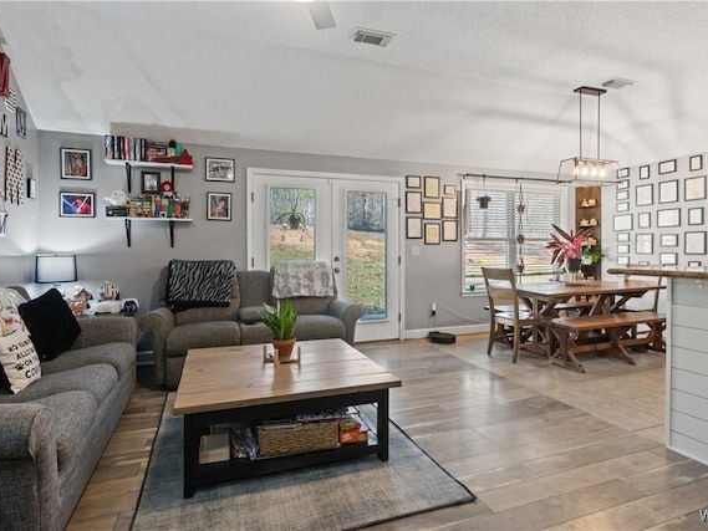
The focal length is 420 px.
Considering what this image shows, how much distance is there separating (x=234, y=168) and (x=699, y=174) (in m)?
5.40

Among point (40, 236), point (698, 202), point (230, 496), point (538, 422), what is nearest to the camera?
point (230, 496)

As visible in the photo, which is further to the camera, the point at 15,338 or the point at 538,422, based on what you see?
the point at 538,422

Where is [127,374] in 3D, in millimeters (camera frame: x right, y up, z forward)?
(-1562, -755, 2901)

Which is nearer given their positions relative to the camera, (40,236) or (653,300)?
(40,236)

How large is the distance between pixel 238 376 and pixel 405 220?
3.40 m

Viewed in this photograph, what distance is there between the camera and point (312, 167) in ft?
15.7

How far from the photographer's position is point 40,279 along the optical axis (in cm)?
355

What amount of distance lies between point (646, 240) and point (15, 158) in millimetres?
6866

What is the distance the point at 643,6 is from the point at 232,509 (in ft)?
12.3

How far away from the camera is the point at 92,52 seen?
328 centimetres

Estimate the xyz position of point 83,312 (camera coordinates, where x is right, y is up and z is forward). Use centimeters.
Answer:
(-220, -38, 342)

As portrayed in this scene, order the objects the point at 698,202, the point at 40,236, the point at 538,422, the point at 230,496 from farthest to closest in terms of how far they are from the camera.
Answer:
the point at 698,202 → the point at 40,236 → the point at 538,422 → the point at 230,496

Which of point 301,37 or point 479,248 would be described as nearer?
point 301,37

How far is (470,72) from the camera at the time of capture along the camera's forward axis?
376 cm

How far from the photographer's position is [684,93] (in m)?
4.01

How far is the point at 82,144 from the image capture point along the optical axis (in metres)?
4.00

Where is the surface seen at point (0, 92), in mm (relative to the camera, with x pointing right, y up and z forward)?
(-2475, 1212, 2956)

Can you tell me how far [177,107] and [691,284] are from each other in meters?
4.16

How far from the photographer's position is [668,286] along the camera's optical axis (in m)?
2.37

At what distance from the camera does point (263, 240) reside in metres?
4.62

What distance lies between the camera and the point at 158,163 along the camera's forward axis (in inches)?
160

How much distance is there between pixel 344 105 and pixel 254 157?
1.14 meters
